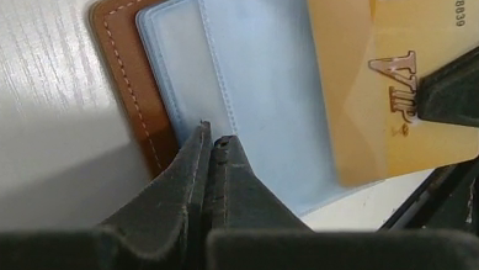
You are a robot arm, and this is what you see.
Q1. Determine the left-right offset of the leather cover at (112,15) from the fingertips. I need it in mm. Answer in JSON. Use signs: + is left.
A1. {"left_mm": 28}

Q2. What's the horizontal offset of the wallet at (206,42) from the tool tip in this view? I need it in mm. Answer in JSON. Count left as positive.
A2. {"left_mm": 4}

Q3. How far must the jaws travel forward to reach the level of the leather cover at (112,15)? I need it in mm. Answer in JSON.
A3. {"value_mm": 17}

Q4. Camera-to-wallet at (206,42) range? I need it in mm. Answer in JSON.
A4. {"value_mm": 142}

